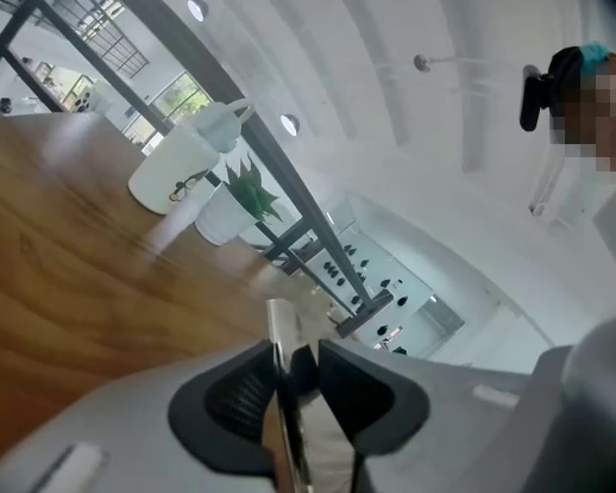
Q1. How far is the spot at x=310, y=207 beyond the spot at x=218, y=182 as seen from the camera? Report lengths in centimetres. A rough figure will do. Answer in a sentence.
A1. The spot at x=310, y=207 is more remote from the camera than the spot at x=218, y=182 by 21cm.

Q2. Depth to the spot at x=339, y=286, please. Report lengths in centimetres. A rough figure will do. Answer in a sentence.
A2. The camera sees the spot at x=339, y=286 at a depth of 415cm.

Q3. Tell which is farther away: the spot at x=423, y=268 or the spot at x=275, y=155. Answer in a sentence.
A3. Of the spot at x=423, y=268 and the spot at x=275, y=155, the more distant from the viewpoint is the spot at x=423, y=268.

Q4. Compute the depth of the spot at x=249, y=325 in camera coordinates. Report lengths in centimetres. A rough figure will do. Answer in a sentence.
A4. The z-distance from the camera to the spot at x=249, y=325 is 24cm.

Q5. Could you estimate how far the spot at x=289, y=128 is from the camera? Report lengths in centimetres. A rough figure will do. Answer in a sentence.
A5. The distance from the camera to the spot at x=289, y=128 is 337cm.

